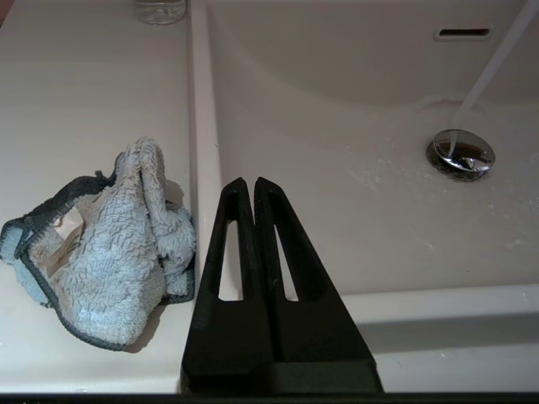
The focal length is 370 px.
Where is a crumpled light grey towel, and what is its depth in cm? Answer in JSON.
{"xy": [105, 246], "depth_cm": 19.1}
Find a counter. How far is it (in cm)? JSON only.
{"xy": [55, 100], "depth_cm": 37.9}
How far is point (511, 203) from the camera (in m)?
0.36
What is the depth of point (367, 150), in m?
0.40
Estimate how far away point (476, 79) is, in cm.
43.6
